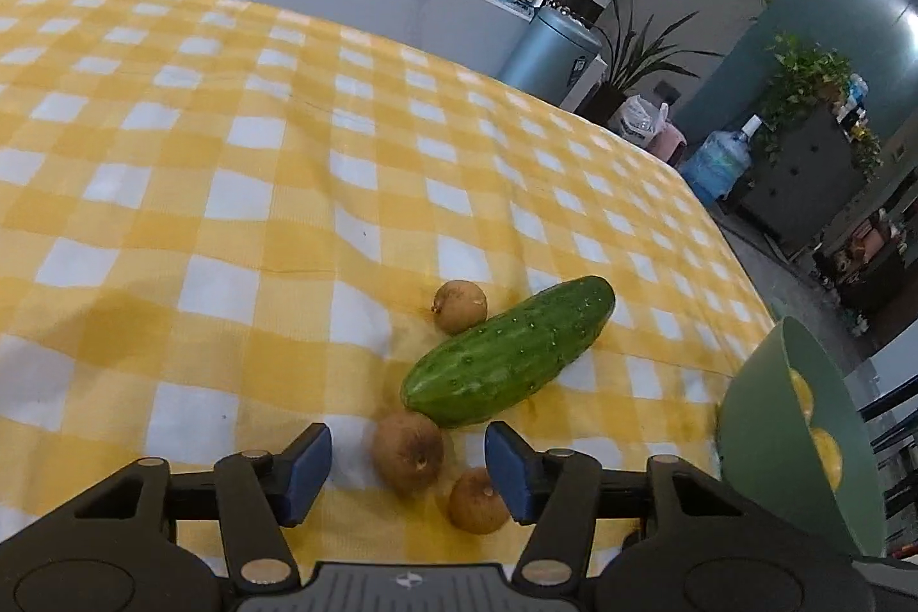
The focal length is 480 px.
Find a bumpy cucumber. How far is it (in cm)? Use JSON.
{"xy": [496, 364], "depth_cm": 18.0}
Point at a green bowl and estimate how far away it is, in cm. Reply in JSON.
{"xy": [766, 450], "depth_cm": 21.2}
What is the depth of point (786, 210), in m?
2.32
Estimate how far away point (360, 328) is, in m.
0.20
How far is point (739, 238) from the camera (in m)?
2.21
